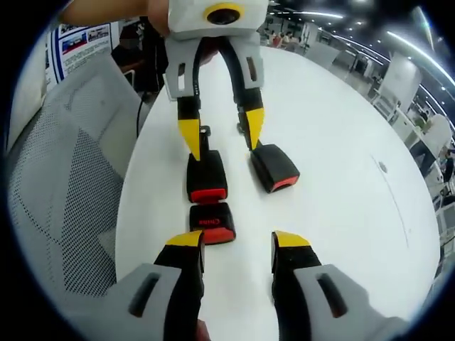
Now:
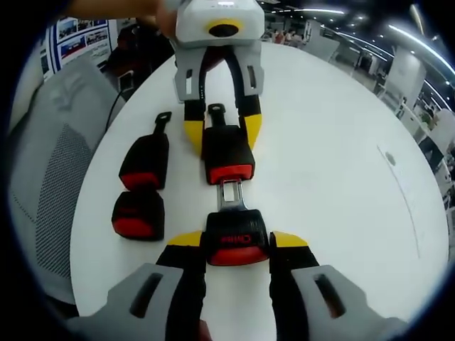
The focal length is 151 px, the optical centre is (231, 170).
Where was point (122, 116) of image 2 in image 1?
[152, 122]
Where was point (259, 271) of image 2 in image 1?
hidden
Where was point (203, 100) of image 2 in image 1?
moved
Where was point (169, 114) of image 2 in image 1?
[208, 127]
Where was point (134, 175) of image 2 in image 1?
[207, 188]
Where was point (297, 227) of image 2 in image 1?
[321, 221]
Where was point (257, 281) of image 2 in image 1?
hidden
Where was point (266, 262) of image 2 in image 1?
hidden
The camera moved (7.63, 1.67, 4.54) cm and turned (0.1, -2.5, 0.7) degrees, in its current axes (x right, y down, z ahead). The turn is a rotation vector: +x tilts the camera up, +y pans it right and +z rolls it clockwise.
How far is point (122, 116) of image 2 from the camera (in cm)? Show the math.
In image 1: (152, 122)
Lens distortion: too large to triangulate
Depth by eye ≈ 25.4 cm
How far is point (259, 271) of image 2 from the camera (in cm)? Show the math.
In image 1: hidden, so can't triangulate
Depth by eye ≈ 11.4 cm
